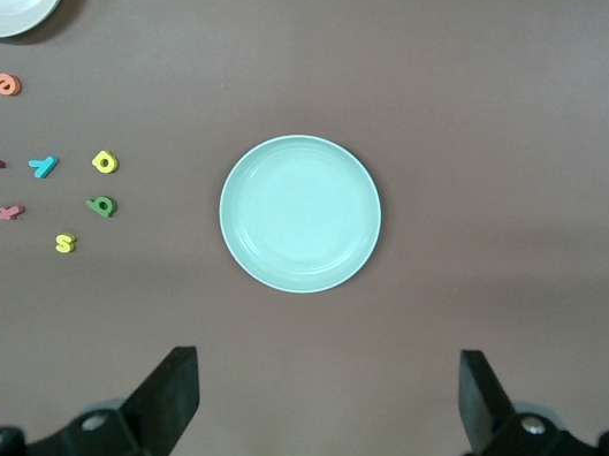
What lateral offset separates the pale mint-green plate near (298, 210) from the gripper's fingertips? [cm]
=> Left by 6.6 centimetres.
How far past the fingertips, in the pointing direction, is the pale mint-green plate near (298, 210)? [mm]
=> 405 millimetres.
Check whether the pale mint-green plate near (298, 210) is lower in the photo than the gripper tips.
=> No.
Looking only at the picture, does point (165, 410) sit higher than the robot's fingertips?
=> No.
